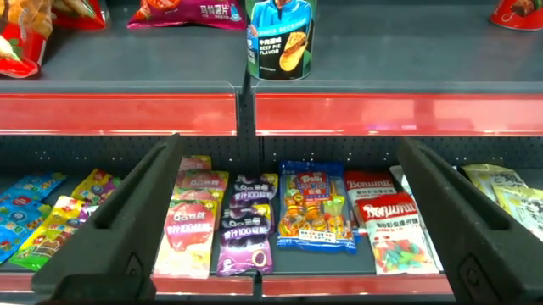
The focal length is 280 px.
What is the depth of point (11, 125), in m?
0.27
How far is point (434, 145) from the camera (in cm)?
71.4
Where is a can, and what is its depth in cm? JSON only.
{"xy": [280, 18], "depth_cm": 23.0}
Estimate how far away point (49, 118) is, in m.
0.26
